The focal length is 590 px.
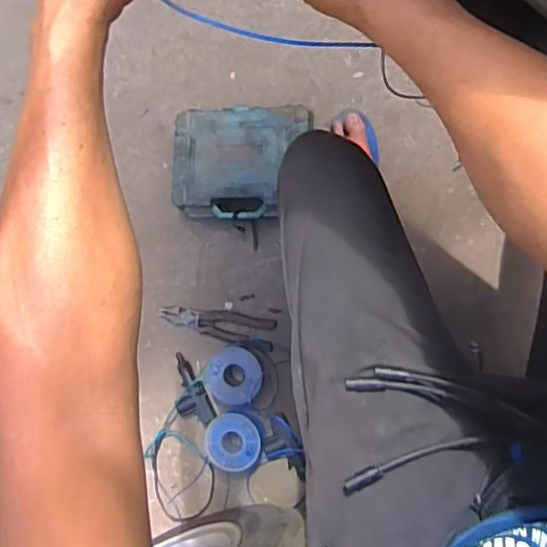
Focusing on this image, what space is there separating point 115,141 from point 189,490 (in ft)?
2.15

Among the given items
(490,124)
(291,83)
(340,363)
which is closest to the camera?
(490,124)

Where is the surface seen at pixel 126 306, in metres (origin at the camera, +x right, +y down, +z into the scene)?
(-0.084, 0.018, 0.333)

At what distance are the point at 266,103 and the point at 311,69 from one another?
0.10m

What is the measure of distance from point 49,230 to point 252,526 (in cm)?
65.3

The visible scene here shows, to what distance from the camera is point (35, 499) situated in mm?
271

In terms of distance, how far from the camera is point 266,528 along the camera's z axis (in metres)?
0.79

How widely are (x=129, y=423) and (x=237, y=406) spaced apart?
692 millimetres

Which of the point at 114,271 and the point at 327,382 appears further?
the point at 327,382

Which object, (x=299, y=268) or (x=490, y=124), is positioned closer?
(x=490, y=124)

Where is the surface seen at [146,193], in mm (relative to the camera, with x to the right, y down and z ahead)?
(-234, -147, 1080)

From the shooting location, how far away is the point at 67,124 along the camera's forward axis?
322 millimetres

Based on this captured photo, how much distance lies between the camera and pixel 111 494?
0.915 ft

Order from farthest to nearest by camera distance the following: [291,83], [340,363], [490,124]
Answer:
[291,83] → [340,363] → [490,124]

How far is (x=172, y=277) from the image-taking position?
1.07 m

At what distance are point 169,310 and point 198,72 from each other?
438 mm

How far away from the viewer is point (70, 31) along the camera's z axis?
32.5 centimetres

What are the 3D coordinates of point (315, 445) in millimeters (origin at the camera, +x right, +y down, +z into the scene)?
(36, 148, 505)

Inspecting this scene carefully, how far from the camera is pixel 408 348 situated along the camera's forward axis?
500mm

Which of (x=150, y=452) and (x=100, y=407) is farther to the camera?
(x=150, y=452)

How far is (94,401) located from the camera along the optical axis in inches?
12.26

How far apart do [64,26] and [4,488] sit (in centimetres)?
24.4

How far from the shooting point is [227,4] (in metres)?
1.06
